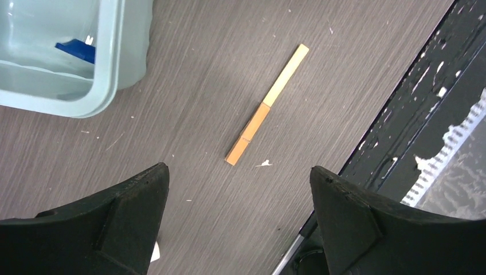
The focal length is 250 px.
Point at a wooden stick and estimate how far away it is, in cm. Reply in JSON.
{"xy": [257, 120], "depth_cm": 31.4}
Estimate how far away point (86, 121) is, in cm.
32.3
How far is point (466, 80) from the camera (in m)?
0.326
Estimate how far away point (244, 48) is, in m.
0.309
